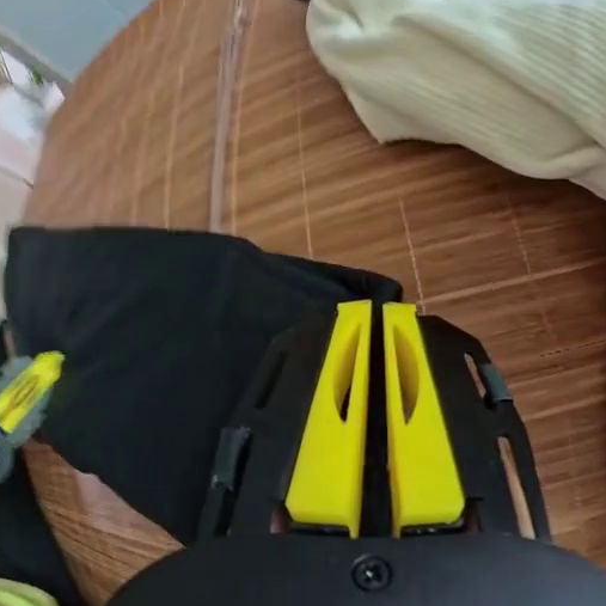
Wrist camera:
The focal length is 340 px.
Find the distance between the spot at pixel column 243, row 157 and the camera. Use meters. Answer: 0.295 m
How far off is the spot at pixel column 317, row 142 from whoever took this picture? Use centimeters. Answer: 25.8 cm
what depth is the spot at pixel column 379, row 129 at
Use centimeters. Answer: 21.0 cm
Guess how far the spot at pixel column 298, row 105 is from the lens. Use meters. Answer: 0.279 m
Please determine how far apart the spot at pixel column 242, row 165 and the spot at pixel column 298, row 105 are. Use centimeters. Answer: 7.4 cm
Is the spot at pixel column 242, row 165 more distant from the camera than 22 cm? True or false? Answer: True
